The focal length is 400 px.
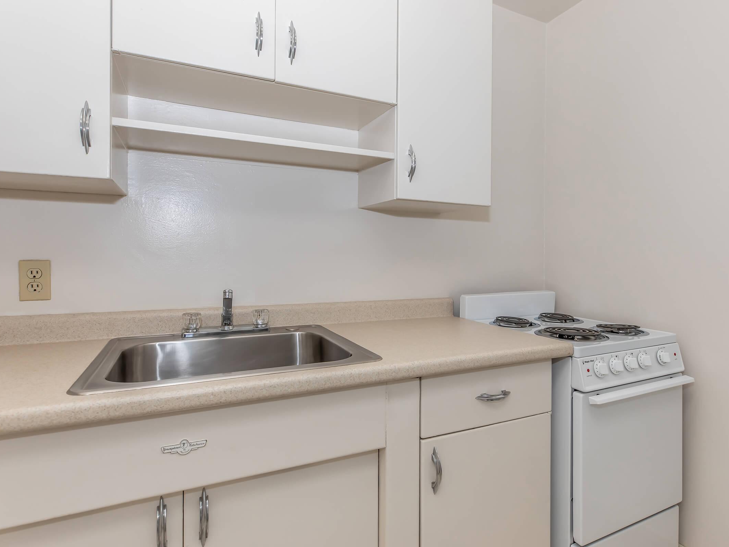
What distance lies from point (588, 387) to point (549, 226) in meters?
1.13

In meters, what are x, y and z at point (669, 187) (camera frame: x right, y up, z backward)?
(1.22, 0.35, -1.62)

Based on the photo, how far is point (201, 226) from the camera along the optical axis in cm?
147

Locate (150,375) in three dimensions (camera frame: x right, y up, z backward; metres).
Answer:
(-0.68, -0.33, -1.27)

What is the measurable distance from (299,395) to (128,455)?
0.37 metres

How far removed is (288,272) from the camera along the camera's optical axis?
1.61 meters

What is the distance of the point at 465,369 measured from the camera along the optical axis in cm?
116

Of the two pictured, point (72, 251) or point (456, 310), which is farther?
point (456, 310)

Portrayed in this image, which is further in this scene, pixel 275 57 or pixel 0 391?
pixel 275 57

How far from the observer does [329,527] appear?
1.04 metres

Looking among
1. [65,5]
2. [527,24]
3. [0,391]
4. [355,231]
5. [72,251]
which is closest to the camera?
[0,391]

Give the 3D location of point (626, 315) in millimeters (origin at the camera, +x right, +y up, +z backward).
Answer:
(1154, -182, -1778)

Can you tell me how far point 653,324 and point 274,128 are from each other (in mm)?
1740

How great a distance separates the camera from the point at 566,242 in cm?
208

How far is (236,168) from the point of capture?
1520mm

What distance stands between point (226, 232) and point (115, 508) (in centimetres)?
93

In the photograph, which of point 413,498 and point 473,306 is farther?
point 473,306

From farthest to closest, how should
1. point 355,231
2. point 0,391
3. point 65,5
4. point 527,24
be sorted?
point 527,24 → point 355,231 → point 65,5 → point 0,391

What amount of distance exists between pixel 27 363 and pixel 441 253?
1577 millimetres

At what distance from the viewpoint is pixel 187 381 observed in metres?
0.89

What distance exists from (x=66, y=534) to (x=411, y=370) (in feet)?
2.70

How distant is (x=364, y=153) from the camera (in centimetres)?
141

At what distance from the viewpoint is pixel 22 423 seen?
0.73 meters
